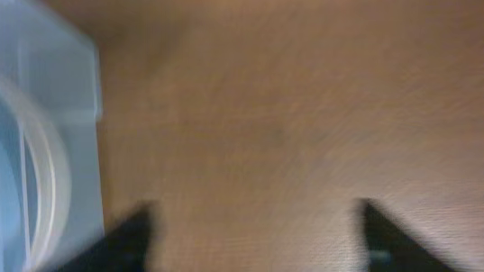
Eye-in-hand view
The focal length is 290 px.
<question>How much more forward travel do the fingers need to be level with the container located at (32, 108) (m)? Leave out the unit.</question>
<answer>0.156</answer>
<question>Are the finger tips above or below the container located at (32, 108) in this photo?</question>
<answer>below</answer>
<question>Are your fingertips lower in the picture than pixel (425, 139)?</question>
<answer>yes</answer>
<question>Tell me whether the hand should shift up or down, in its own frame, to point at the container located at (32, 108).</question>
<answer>down</answer>
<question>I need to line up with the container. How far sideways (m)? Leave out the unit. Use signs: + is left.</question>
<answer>0.190</answer>
